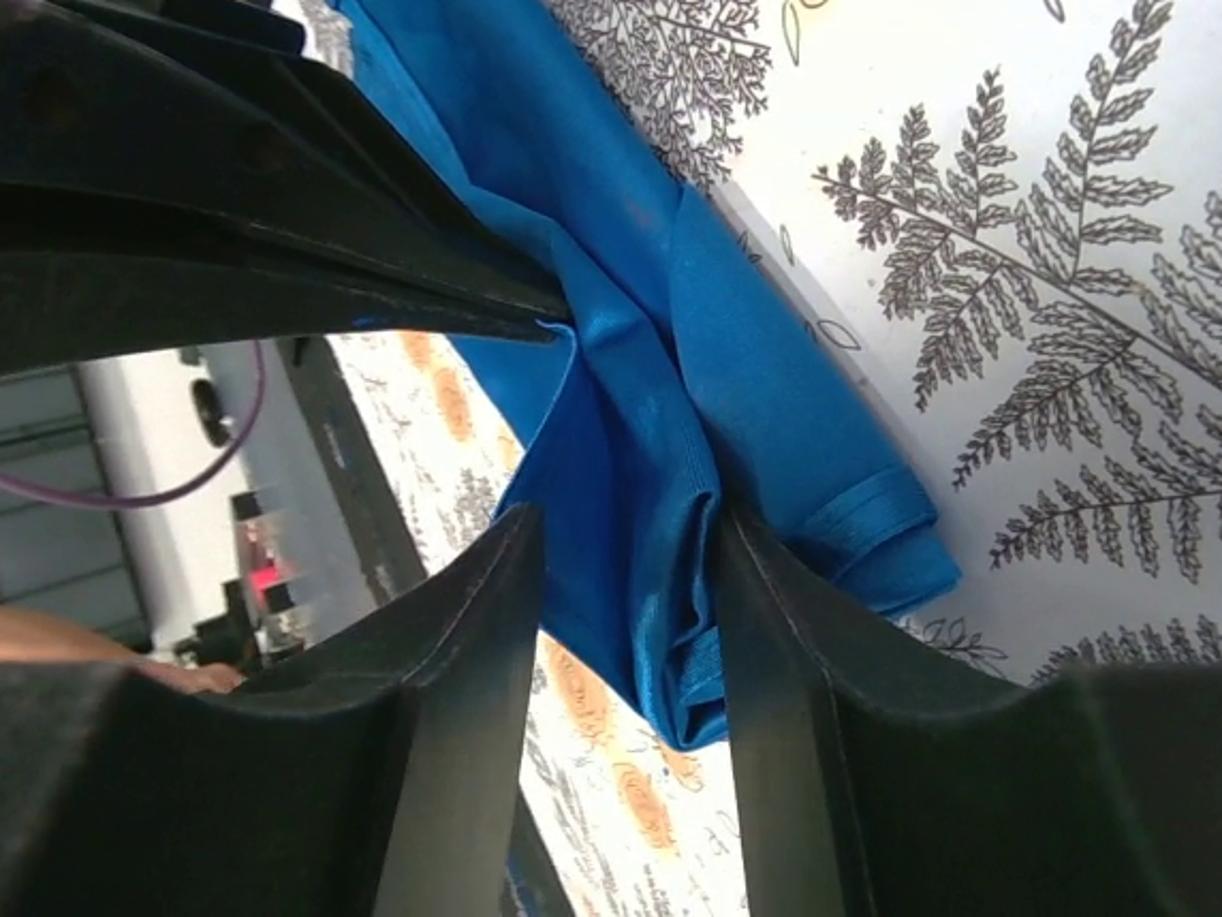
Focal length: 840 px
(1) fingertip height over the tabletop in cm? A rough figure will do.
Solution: 3cm.
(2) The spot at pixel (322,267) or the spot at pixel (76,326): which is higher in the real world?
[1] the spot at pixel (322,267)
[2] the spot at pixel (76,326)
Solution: [2] the spot at pixel (76,326)
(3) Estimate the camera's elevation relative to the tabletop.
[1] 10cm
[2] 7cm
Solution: [1] 10cm
